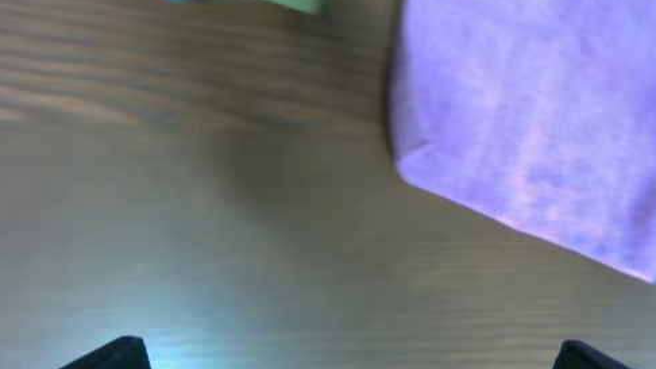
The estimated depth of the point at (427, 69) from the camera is 0.32 metres.
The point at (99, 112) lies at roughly 0.27 metres from the camera.
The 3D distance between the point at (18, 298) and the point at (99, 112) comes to 0.12 metres.
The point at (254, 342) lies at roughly 0.27 metres from the camera.
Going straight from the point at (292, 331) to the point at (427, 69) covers 0.21 metres.
